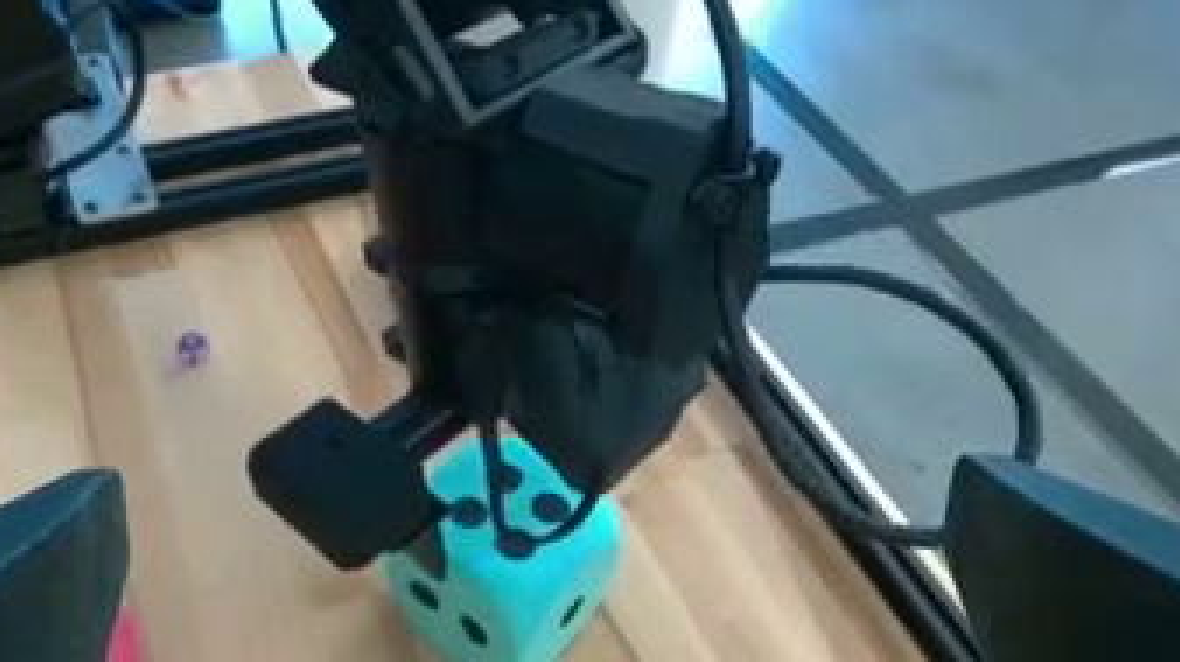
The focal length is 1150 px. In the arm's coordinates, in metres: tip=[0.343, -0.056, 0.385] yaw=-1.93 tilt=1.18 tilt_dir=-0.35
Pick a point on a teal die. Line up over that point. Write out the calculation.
Teal die: pixel (498, 614)
Spot straight below the gripper: below the picture
Offset right in the picture ≈ 0.005 m
Offset up in the picture ≈ 0.200 m
Picture right, in the arm's axes = (cos(yaw), sin(yaw)) = (cos(-1.93), sin(-1.93)) = (-0.352, -0.936)
Picture up, in the arm's axes = (-sin(yaw), cos(yaw)) = (0.936, -0.352)
Move = offset right · picture right + offset up · picture up = 0.005 · (-0.352, -0.936) + 0.200 · (0.936, -0.352) = (0.185, -0.075) m
Target = tip + move = (0.343, -0.056) + (0.185, -0.075) = (0.528, -0.131) m
Length of the move = √(0.185² + (-0.075)²) = 0.200 m
Lined up to begin with (within 0.02 m)? 0.200 ≥ 0.02, so no
